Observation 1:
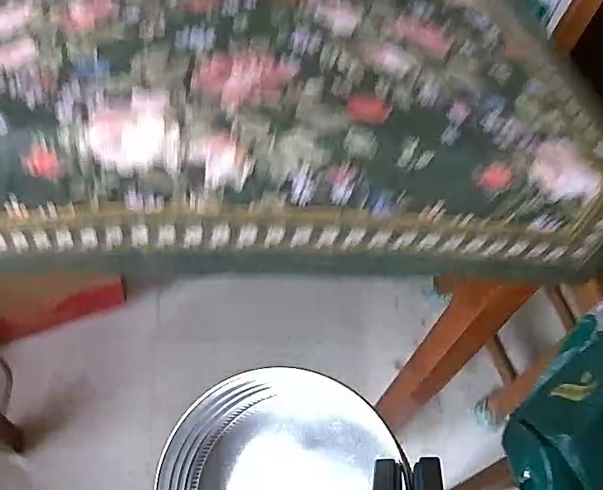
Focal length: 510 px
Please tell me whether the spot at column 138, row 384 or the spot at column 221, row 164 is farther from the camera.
The spot at column 138, row 384.
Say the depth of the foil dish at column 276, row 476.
13.2 centimetres.
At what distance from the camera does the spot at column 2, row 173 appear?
25.3 centimetres.
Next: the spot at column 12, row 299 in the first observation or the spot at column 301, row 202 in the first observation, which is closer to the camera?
The spot at column 301, row 202 in the first observation.
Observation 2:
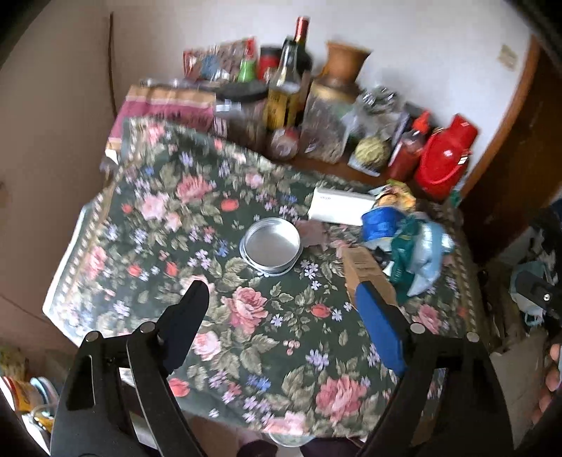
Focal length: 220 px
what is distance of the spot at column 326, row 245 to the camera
29.3 centimetres.
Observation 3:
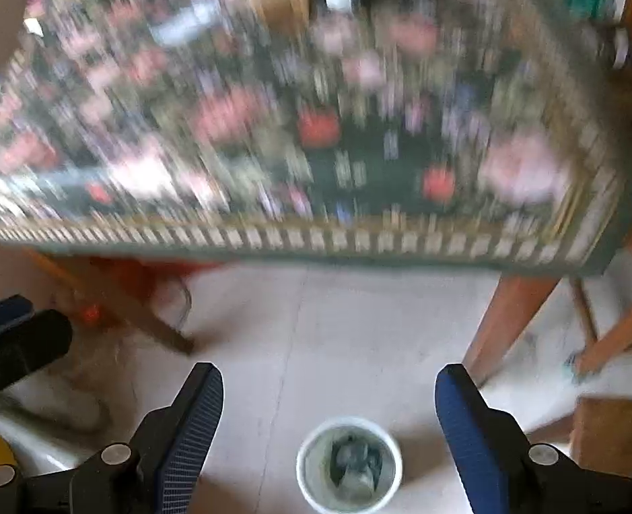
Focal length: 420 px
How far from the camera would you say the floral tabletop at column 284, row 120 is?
26.3 centimetres.
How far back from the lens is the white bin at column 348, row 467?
74.2 centimetres.
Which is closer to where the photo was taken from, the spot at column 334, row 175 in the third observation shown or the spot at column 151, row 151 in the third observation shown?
The spot at column 334, row 175 in the third observation shown.
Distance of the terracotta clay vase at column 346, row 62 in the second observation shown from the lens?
26.1 centimetres.
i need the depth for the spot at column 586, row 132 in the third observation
21.1 centimetres.
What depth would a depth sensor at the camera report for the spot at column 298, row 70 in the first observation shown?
30.2 centimetres.
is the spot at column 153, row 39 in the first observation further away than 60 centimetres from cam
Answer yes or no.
No.
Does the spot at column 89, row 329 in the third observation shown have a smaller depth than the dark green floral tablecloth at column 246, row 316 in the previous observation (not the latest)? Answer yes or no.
No.
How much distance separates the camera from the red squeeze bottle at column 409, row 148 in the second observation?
35.6 centimetres.
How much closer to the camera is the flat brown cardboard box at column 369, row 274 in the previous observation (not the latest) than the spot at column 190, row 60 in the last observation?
10.3 centimetres.
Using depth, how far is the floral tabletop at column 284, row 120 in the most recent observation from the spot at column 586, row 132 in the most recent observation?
19.7 centimetres.
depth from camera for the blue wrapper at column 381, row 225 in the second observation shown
25.8 centimetres.
